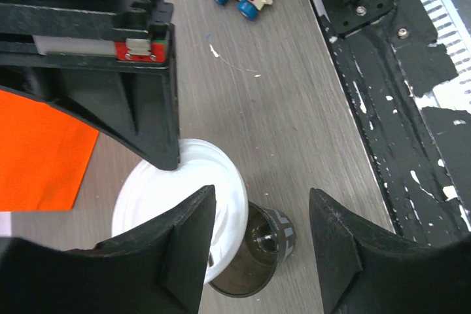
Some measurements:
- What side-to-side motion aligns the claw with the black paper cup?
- Best guess: 4 mm right.
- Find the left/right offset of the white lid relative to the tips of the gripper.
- Should be 73 mm left.
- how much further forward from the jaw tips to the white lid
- Approximately 25 mm.
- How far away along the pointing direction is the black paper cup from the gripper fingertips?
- I'd say 55 mm.
